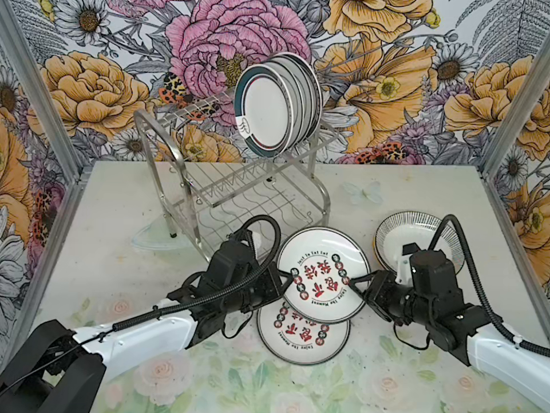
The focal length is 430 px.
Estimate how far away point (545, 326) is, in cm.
95.9
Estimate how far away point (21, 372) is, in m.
0.461
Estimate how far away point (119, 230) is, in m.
1.108
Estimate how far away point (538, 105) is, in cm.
106.1
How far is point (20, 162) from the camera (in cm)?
101.1
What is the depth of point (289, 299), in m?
0.826
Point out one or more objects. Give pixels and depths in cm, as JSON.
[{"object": "green rim white plate", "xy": [269, 112], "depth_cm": 80.9}]
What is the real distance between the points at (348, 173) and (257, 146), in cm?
43.6
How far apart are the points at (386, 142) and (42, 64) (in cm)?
90.4
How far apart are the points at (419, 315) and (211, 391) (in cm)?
42.6
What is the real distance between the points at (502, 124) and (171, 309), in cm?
101.3
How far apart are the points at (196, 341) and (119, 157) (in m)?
0.769
